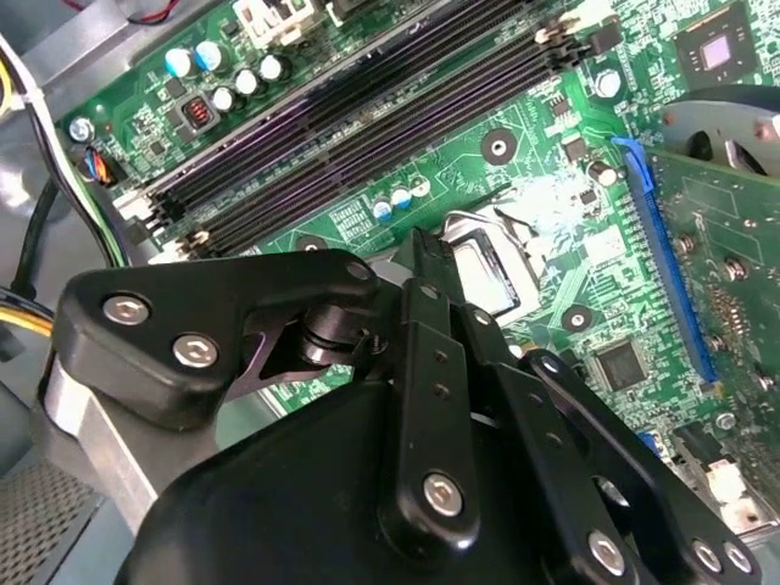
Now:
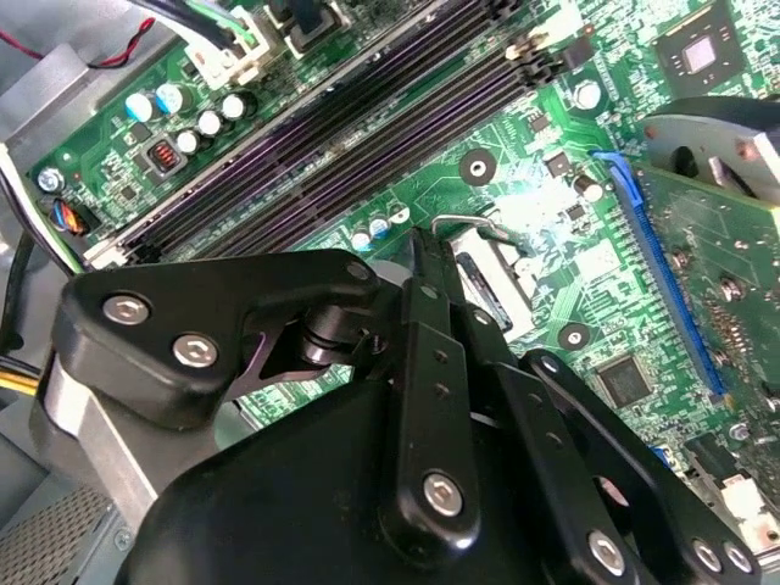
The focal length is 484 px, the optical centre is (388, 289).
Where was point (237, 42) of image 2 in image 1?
[283, 2]
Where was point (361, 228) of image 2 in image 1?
[382, 198]
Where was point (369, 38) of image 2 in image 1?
[406, 12]
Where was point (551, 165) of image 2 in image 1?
[568, 149]
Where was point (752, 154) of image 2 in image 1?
[769, 134]
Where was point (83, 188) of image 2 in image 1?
[113, 140]
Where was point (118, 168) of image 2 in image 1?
[150, 123]
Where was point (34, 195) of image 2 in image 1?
[64, 144]
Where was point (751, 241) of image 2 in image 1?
[760, 219]
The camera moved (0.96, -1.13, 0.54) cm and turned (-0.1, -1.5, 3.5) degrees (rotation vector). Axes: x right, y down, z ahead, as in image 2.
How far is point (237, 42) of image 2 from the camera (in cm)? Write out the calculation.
Match in image 1: (283, 2)
Lens distortion: small
Without the rotation = (283, 2) rotated by (0.1, 1.5, -3.5) degrees = (279, 9)
Disparity in x = 279 - 237 = 42 px
Pixels from centre = 279 - 388 = -109 px
Depth = (focal length * move right - pixels from centre * move ahead) / disparity = (484 * 0.96 - (-109) * 0.54) / 42 = (464.64 - (-58.86)) / 42 = 523.5 / 42 = 12.5 cm
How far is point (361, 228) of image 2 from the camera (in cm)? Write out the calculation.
Match in image 1: (382, 198)
Lens distortion: small
Without the rotation = (382, 198) rotated by (0.1, 1.5, -3.5) degrees = (389, 197)
Disparity in y = 197 - 228 = -31 px
Pixels from centre = 197 - 289 = -92 px
Depth = (focal length * move down - pixels from centre * move ahead) / disparity = (484 * (-1.13) - (-92) * 0.54) / (-31) = (-546.92 - (-49.68)) / (-31) = -497.24 / (-31) = 16.0 cm
